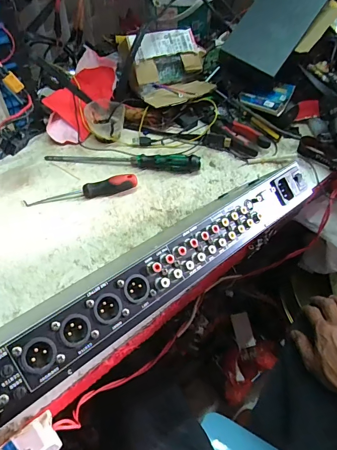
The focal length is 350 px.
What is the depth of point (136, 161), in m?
0.54
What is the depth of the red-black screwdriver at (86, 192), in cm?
50.3
